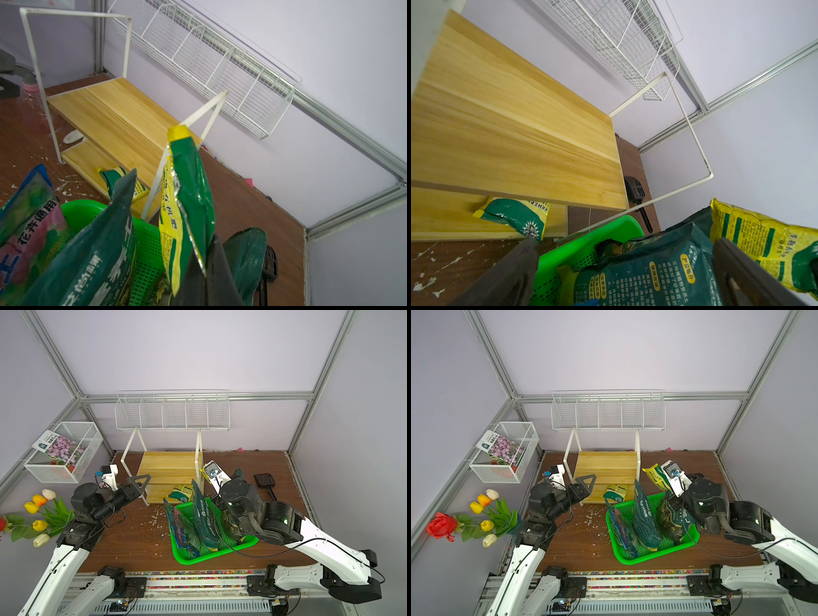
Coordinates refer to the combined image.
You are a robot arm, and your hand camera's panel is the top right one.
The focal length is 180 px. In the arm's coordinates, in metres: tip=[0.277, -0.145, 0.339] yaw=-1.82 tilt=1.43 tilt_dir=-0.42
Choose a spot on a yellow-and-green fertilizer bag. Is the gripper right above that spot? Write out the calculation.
Yellow-and-green fertilizer bag: pixel (769, 238)
Going straight down, the gripper lands at: (505, 293)
Offset right in the image ≈ 0.183 m
Offset up in the image ≈ 0.052 m
Image right, in the arm's axes = (cos(yaw), sin(yaw)) = (cos(-1.82), sin(-1.82)) = (-0.247, -0.969)
Image up, in the arm's axes = (-sin(yaw), cos(yaw)) = (0.969, -0.247)
Move = offset right * image right + offset up * image up = 0.183 * (-0.247, -0.969) + 0.052 * (0.969, -0.247) = (0.005, -0.190) m
Target = tip + move = (0.277, -0.145) + (0.005, -0.190) = (0.282, -0.335) m
Distance to move = sqrt(0.005^2 + (-0.190)^2) = 0.190 m
Lined up (within 0.02 m)? 0.190 >= 0.02, so no
